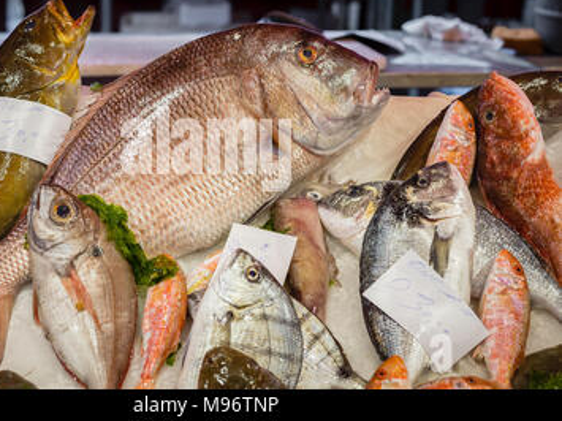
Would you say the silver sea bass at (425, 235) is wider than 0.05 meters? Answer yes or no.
Yes.

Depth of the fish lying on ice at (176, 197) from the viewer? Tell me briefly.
About 1.34 meters.

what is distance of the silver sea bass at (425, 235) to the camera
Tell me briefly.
Close to 1.25 meters.

